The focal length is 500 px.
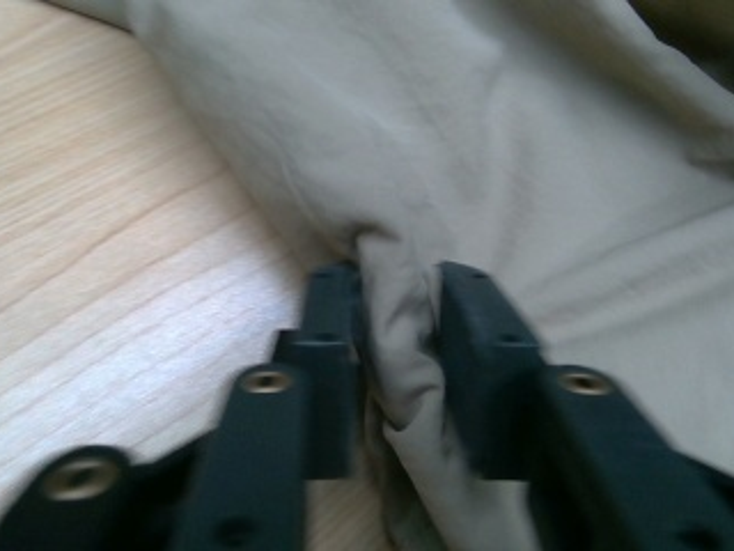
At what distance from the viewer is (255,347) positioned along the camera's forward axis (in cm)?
11.7

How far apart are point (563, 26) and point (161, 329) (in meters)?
0.155

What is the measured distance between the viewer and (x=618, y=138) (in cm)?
15.7

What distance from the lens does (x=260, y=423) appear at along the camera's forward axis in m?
0.062

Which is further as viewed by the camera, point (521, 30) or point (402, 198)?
point (521, 30)

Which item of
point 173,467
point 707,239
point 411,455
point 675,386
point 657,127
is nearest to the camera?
point 173,467

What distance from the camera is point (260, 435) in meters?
0.060

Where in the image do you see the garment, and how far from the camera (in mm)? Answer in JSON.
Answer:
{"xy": [549, 148], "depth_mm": 148}

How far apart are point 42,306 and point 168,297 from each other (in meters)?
0.030

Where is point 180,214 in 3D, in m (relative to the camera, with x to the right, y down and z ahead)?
(-0.050, -0.016, 0.132)

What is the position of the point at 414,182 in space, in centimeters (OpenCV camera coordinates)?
(1.2, -2.4, 12.7)

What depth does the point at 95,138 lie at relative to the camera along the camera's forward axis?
0.140 meters

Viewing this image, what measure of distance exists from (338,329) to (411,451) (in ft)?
0.085

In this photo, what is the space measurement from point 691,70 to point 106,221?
17.9cm

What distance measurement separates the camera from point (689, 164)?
0.156 meters

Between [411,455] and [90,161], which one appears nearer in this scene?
[411,455]

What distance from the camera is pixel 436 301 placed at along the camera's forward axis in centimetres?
10.6

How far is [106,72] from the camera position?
0.151 meters
